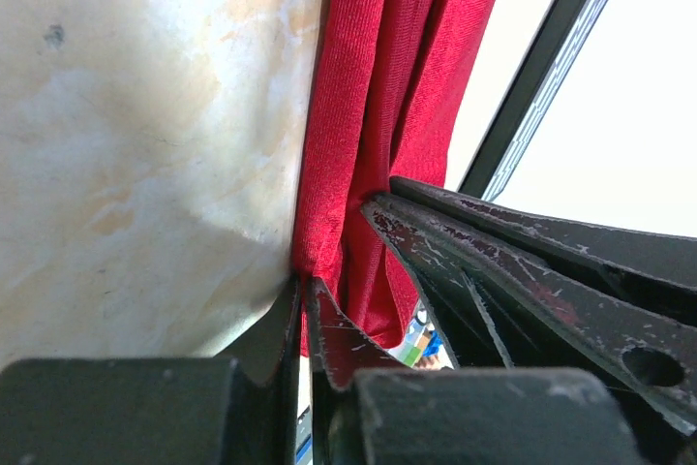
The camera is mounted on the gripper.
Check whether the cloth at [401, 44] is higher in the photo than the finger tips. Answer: yes
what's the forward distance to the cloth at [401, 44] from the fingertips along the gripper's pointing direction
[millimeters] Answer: 28mm
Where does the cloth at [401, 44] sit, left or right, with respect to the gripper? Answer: right
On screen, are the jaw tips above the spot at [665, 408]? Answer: yes
